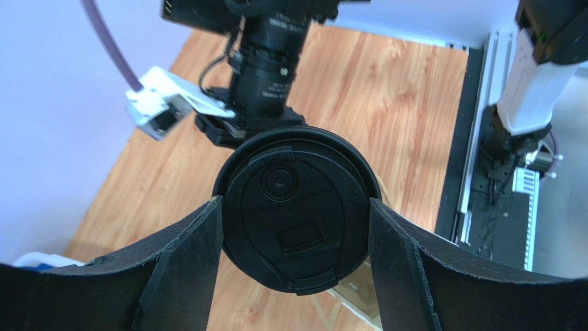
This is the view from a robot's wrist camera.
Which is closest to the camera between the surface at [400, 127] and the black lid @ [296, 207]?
Between the surface at [400, 127] and the black lid @ [296, 207], the one that comes first in depth is the black lid @ [296, 207].

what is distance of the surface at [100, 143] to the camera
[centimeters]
The range from the camera to the surface at [100, 143] is 63.7 cm.

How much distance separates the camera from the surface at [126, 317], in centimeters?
The range from the camera to the surface at [126, 317] is 6.2 cm.

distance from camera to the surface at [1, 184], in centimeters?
From the viewpoint of this photo, the surface at [1, 184] is 47.8 cm away.

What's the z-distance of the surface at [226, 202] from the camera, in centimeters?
The z-distance from the camera to the surface at [226, 202] is 14.0 cm.

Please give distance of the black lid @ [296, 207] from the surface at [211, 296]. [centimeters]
The straight-line distance between the black lid @ [296, 207] and the surface at [211, 296] is 5.2 cm.

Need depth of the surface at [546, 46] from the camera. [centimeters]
In this image, the depth of the surface at [546, 46] is roughly 28.6 cm.

